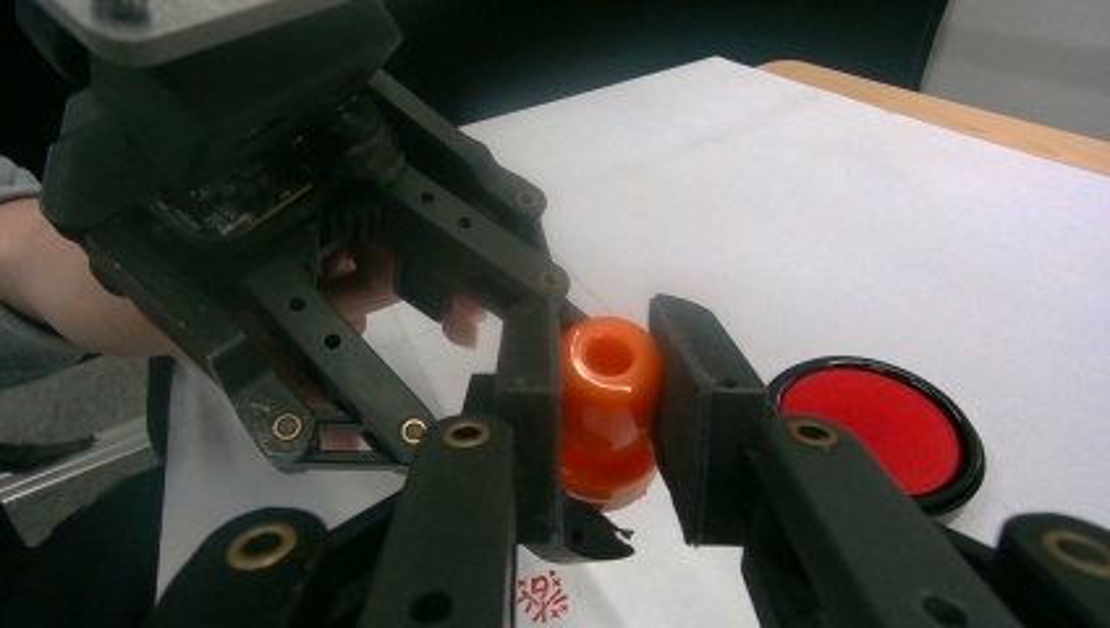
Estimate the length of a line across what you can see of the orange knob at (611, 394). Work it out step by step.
Actual size ≈ 3.2 cm
Endpoints: (609, 509), (613, 318)
Apparent size = sqrt((613 - 609)^2 + (509 - 318)^2) = 191 px
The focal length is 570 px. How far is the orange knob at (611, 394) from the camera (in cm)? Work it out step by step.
Depth = focal length * actual size / apparent size = 570 * 3.2 / 191 = 9.5 cm
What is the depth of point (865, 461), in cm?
6.5
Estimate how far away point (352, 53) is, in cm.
9.9
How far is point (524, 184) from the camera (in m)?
0.14
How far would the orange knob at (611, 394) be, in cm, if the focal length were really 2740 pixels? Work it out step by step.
Depth = focal length * actual size / apparent size = 2740 * 3.2 / 191 = 45.9 cm
